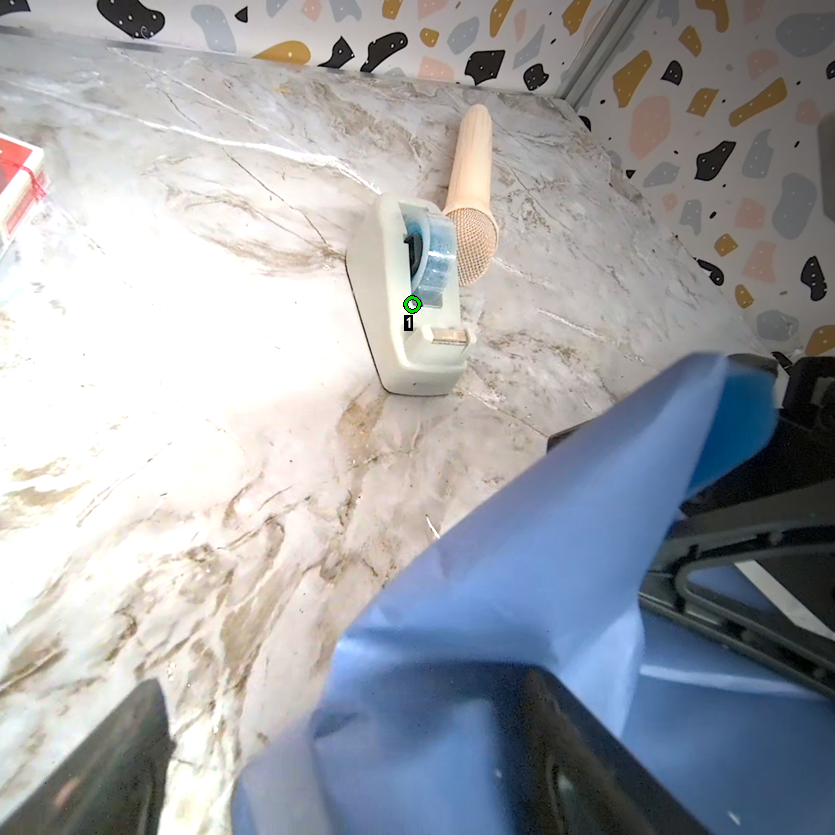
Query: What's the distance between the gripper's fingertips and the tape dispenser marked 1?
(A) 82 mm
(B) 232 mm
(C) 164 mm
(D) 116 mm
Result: B
